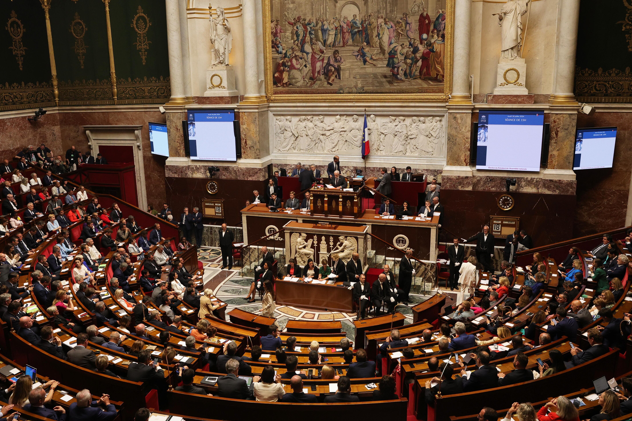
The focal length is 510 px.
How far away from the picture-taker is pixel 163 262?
49.4 ft

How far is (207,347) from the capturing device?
9.16m

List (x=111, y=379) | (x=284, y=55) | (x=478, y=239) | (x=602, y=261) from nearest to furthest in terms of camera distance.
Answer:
(x=111, y=379), (x=602, y=261), (x=478, y=239), (x=284, y=55)

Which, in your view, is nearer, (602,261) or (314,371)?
(314,371)

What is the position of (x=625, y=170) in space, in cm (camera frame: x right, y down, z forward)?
(972, -128, 1646)

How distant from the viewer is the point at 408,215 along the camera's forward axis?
16.3m

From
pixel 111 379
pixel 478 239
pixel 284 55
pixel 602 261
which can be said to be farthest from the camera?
pixel 284 55

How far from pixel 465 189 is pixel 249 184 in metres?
7.69

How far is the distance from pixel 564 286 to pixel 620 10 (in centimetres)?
996

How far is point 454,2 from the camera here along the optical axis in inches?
663

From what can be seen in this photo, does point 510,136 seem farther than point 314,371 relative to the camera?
Yes

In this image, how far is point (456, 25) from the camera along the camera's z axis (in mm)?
16679

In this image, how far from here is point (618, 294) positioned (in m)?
10.1

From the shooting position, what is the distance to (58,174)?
19.8m

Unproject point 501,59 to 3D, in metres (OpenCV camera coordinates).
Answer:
(6.07, -4.95, 16.96)

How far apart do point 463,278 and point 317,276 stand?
386cm

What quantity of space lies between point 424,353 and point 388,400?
6.98 feet

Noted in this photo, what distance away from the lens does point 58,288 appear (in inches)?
418

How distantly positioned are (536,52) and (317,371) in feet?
44.8

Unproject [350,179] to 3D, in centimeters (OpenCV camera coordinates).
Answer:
(119, -105, 1762)

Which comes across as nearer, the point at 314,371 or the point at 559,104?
the point at 314,371

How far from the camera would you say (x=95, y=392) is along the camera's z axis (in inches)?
297

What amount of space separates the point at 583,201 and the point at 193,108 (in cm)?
1402
